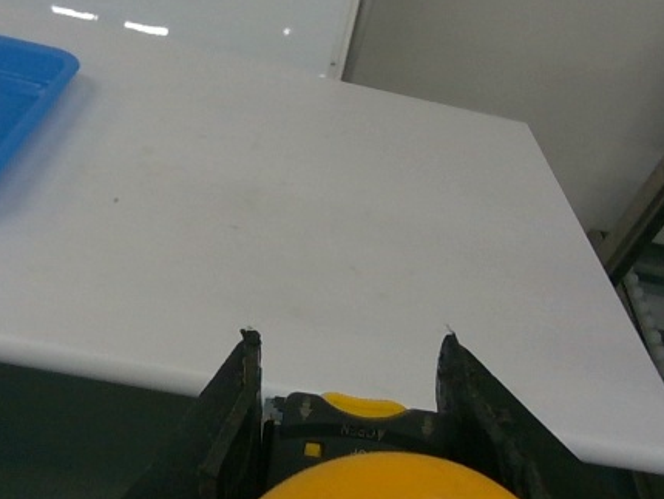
| 3D distance between point column 53, row 268 and point column 369, row 167 | 33.4 cm. |
| distance camera to point column 312, row 62 | 79.5 cm. |
| depth at point column 309, row 90 | 74.4 cm. |
| point column 124, row 377 depth estimate | 40.0 cm. |
| range to point column 369, row 167 | 65.2 cm. |
